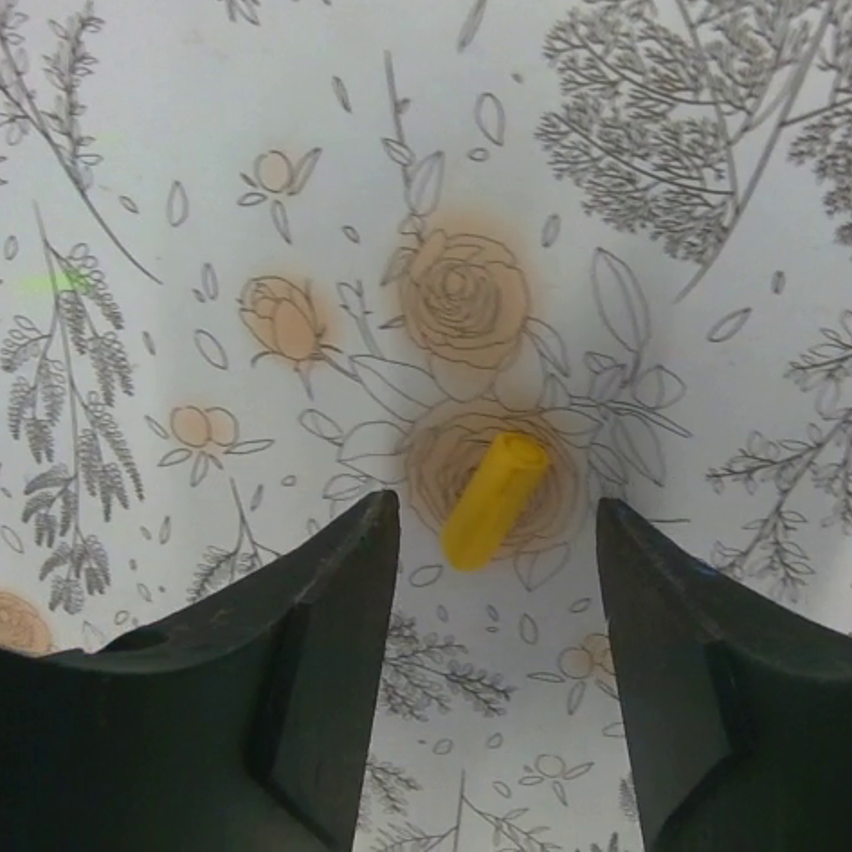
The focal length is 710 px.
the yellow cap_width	0.012 metres.
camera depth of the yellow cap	0.146 metres.
